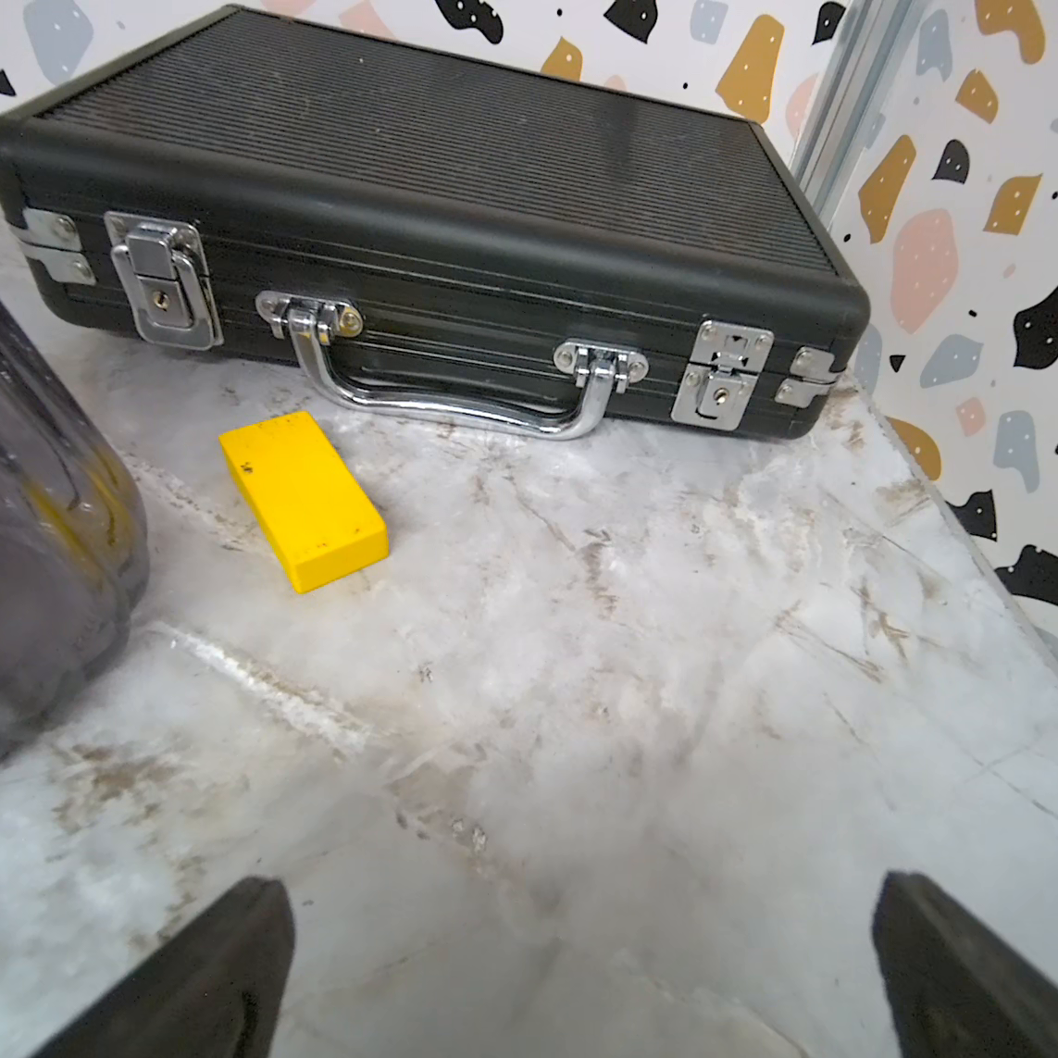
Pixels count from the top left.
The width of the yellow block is 1.2 inches.
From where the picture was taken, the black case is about 8.6 inches away.
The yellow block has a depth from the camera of 7.4 inches.
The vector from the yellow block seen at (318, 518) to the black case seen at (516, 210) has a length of 4.7 inches.
